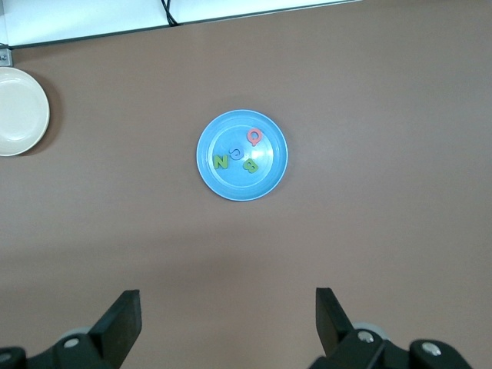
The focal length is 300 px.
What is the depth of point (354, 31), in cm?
65.6
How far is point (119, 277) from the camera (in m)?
0.679
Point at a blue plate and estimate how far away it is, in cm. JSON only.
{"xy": [241, 150], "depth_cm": 66.1}
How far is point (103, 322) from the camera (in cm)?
11.7
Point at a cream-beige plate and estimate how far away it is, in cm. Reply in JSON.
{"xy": [24, 107], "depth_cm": 67.9}
